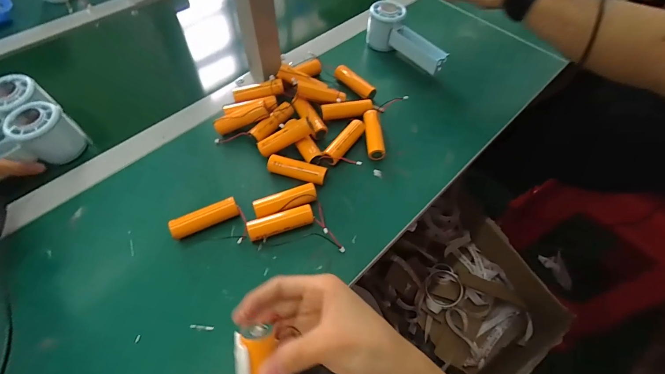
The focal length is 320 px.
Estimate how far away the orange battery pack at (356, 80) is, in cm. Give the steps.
Endpoints: (335, 68), (373, 96)
True size ≈ 7.1 cm
Size in the image = √((373 - 335)² + (96 - 68)²) = 47 px
Depth = focal length × true size / size in the image = 320 × 7.1 / 47 = 48.3 cm
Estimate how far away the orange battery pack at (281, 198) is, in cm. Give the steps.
Endpoints: (254, 209), (316, 190)
True size ≈ 7.5 cm
Size in the image = √((316 - 254)² + (209 - 190)²) = 65 px
Depth = focal length × true size / size in the image = 320 × 7.5 / 65 = 36.9 cm
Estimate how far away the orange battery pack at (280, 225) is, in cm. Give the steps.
Endpoints: (247, 232), (313, 213)
True size ≈ 7.6 cm
Size in the image = √((313 - 247)² + (232 - 213)²) = 69 px
Depth = focal length × true size / size in the image = 320 × 7.6 / 69 = 35.2 cm
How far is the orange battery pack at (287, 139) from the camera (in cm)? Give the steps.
Endpoints: (258, 150), (309, 123)
True size ≈ 7.2 cm
Size in the image = √((309 - 258)² + (150 - 123)²) = 58 px
Depth = focal length × true size / size in the image = 320 × 7.2 / 58 = 39.7 cm
